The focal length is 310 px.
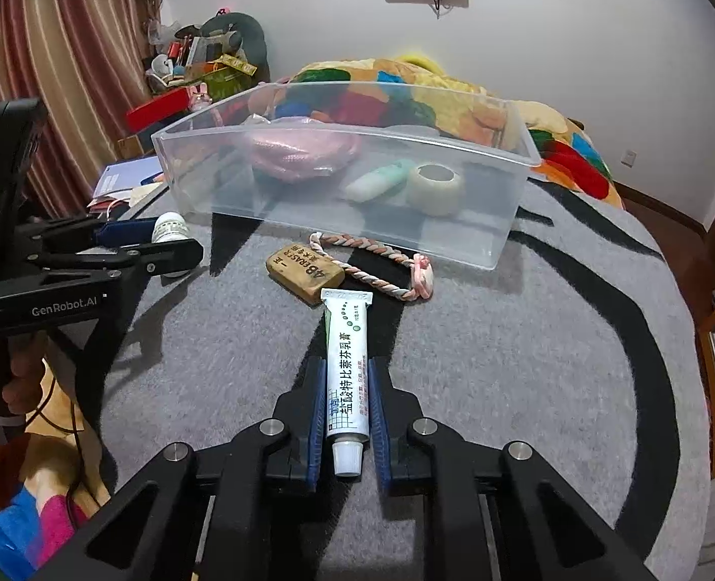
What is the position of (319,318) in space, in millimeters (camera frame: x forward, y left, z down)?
(153, 19, 14)

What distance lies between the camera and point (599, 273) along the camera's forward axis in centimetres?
16.7

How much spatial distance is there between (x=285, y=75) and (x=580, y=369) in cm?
205.4

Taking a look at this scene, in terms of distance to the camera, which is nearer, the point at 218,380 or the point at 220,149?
the point at 218,380

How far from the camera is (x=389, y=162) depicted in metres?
0.148

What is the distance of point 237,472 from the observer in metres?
0.059

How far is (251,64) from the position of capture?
1.367m

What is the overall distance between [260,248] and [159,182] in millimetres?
740

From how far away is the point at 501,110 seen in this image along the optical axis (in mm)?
222

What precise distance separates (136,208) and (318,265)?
9.14 inches

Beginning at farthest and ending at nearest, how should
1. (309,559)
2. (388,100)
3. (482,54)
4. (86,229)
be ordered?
(482,54) → (388,100) → (86,229) → (309,559)

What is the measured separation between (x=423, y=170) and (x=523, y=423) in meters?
0.126

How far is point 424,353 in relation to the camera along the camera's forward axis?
0.137 m

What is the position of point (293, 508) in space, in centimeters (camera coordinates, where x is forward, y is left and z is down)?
(9.0, 2.2, 7.8)

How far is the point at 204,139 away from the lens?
6.77 inches

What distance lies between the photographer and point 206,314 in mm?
156

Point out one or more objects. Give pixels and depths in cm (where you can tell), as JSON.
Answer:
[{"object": "white ointment tube", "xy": [346, 374], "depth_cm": 11.6}, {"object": "braided rope", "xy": [374, 261]}, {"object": "tape roll", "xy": [437, 186], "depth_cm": 14.8}, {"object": "pink pouch", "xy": [298, 150], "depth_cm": 16.0}, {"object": "brown eraser", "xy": [303, 271], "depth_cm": 16.2}, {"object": "pale green bottle", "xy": [377, 180], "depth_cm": 15.9}]

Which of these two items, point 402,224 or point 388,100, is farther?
point 388,100
